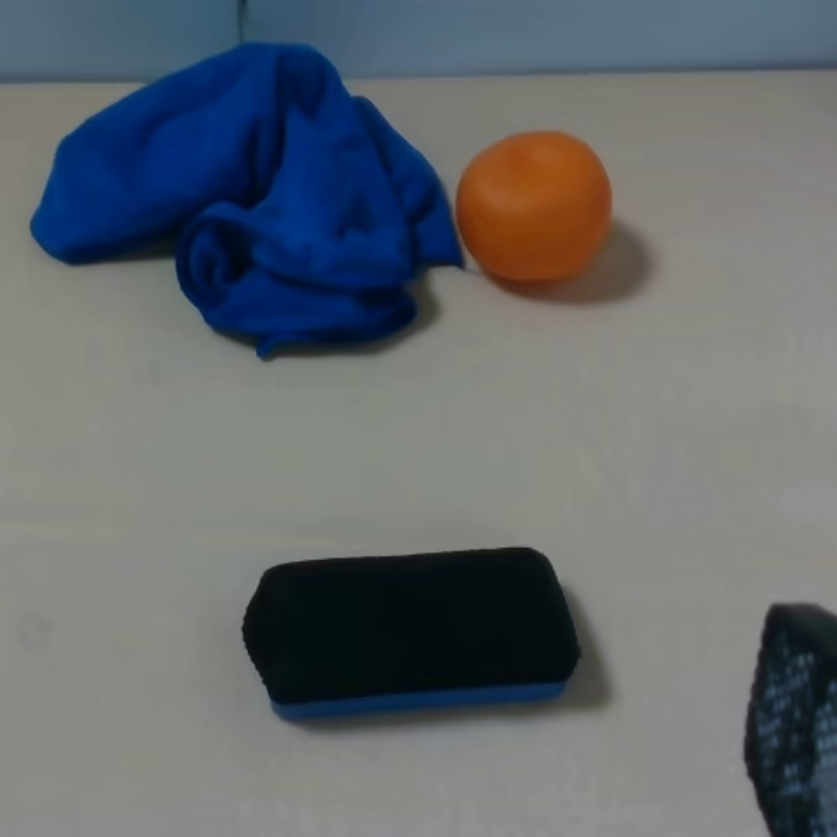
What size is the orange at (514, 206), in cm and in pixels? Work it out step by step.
True span ≈ 7.2 cm
Endpoints: (457, 206), (611, 206)
Span in the image = 611 - 457 = 154 px
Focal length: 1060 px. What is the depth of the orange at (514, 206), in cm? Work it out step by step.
Distance = focal length × true span / span in the image = 1060 × 7.2 / 154 = 49.6 cm
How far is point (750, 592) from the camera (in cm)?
42.9
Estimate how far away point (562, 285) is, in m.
0.543
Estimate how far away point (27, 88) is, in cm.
65.6
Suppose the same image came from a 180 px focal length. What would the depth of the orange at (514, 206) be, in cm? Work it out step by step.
Distance = focal length × true span / span in the image = 180 × 7.2 / 154 = 8.4 cm
